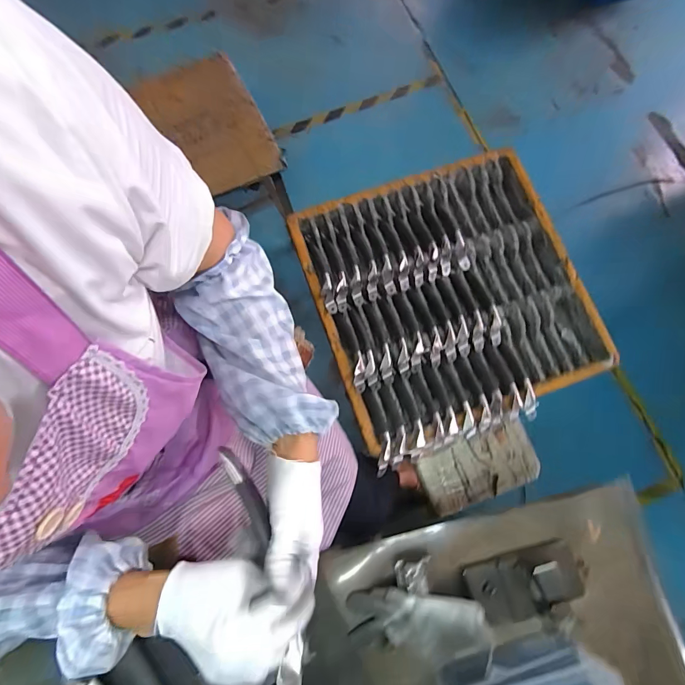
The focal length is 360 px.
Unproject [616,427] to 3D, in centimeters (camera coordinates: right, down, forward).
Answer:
(98.9, 31.1, 124.0)

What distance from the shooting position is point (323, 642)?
1.340 feet

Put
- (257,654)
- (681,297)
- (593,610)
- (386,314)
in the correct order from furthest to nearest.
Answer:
(681,297) > (386,314) > (593,610) > (257,654)

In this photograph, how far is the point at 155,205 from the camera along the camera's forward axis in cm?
21.1

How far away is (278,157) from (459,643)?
3.449ft

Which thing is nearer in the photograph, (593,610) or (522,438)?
(593,610)

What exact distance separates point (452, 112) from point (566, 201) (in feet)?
2.07

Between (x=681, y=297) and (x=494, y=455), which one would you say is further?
(x=681, y=297)

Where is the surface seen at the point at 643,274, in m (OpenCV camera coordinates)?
(1.256, -0.281, 1.464)

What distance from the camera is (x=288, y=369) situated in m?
0.37

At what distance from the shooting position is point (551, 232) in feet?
2.59

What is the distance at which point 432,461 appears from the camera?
83.2 centimetres

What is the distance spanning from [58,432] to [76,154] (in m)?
0.15

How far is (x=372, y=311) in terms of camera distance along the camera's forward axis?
783 millimetres

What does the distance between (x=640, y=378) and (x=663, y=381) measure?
0.242ft

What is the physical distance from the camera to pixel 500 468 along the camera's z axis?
0.82m

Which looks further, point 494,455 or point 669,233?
point 669,233

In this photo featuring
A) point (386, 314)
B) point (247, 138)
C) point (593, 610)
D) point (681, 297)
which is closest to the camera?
point (593, 610)

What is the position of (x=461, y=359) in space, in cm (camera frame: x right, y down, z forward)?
(24.5, 3.7, 73.0)

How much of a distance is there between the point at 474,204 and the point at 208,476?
2.620 ft

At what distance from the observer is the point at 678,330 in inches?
54.87

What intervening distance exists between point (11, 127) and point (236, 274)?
211mm

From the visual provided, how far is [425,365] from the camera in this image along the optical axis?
74.1 cm
